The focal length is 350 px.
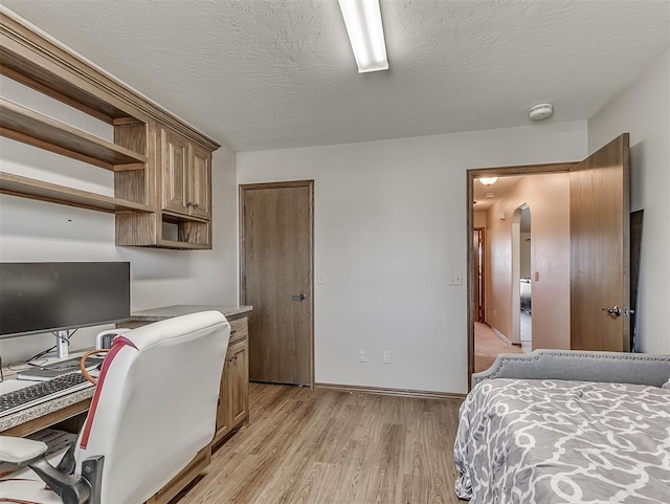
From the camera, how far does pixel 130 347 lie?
3.08ft

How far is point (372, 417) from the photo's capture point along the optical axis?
289cm

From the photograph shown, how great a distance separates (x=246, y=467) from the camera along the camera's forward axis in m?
2.20

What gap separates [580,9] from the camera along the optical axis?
1.63 meters

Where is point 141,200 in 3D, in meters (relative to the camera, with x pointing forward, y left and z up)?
(2.30, 1.27, 0.34)

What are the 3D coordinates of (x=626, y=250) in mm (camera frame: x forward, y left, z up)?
(2102, -1743, 6)

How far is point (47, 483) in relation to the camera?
1031mm

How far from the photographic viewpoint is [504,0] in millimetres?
1575

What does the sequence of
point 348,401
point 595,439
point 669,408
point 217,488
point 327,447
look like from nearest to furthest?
1. point 595,439
2. point 669,408
3. point 217,488
4. point 327,447
5. point 348,401

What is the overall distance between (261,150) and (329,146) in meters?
0.75

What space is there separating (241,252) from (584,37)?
3.29 metres

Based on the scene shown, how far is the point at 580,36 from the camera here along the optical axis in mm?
1821

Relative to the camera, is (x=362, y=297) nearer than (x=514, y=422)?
No

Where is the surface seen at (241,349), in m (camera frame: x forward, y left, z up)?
(2.63, 0.70, -0.73)

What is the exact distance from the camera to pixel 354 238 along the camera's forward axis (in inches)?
139

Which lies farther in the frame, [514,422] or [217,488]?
[217,488]

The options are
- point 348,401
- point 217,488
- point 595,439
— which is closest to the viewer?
point 595,439

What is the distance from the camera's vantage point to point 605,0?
157 centimetres

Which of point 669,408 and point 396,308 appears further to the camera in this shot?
point 396,308

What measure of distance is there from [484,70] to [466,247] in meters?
1.55

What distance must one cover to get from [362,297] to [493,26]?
7.92ft

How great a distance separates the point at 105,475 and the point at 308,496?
1262mm

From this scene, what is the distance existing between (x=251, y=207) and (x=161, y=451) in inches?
115
